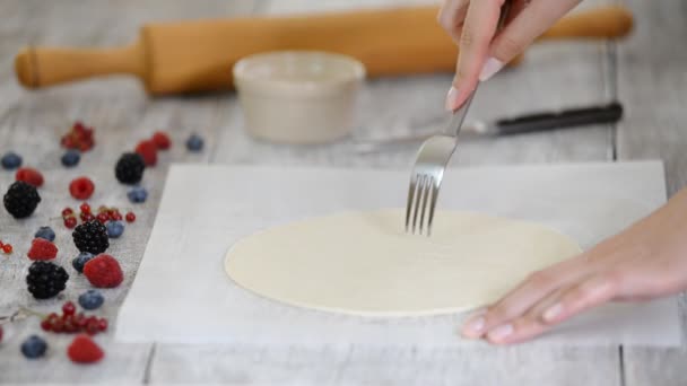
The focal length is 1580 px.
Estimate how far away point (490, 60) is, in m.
1.00
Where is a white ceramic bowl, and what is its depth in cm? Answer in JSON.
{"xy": [298, 95], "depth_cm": 110.5}
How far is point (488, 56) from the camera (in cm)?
99.6
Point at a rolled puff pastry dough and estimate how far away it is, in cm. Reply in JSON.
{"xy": [394, 261], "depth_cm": 94.4}
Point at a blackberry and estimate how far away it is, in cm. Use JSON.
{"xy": [45, 280], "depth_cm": 90.0}
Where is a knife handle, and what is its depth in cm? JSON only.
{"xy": [561, 120], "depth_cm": 115.3}
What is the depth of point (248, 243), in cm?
97.4
